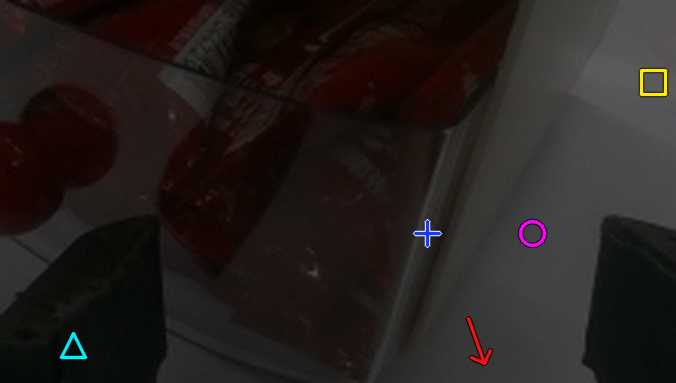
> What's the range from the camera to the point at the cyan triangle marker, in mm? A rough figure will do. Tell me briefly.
Maybe 66 mm.
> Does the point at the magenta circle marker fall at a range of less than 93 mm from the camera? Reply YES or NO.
NO
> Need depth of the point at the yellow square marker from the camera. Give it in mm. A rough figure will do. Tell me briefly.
The depth is 257 mm.
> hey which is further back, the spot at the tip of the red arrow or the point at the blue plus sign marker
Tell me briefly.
I think the spot at the tip of the red arrow.
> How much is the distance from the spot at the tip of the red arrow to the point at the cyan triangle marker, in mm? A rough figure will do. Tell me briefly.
Approximately 108 mm.
